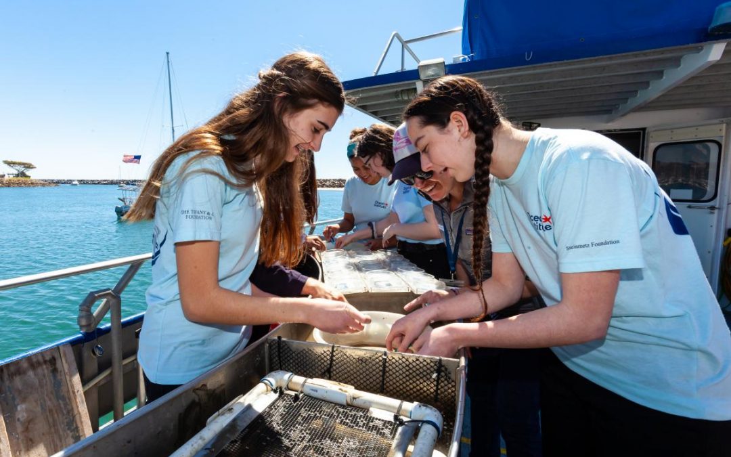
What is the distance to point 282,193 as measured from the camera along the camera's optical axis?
1.84m

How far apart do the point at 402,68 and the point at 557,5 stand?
212 cm

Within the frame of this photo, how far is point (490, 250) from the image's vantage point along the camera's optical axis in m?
2.12

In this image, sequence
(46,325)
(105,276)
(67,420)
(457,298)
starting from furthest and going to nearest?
(105,276) → (46,325) → (67,420) → (457,298)

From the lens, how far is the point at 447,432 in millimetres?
1092

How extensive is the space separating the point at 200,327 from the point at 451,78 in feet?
4.36

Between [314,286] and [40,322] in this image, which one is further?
[40,322]

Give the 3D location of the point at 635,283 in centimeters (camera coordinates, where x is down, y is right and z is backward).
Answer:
(17, 85, -122)

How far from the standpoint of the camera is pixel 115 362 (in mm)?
2615

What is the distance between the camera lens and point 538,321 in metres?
1.21

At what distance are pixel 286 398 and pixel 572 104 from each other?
6.03 meters

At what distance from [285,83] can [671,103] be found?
6123 mm

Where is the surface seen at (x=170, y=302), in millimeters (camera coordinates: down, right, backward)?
(264, -690, -1365)

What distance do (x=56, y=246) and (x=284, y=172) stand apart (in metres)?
26.9

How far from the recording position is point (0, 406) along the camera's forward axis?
2.13m

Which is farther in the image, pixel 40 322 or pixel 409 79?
pixel 40 322

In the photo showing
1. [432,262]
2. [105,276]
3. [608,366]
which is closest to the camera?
[608,366]

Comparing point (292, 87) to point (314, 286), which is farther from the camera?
point (314, 286)

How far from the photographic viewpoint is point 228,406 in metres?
1.03

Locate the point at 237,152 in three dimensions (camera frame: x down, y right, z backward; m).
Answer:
(-0.27, -0.45, -1.36)

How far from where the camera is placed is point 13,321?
35.4ft

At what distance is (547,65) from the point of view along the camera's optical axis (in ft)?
13.9

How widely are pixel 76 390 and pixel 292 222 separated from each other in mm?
1950
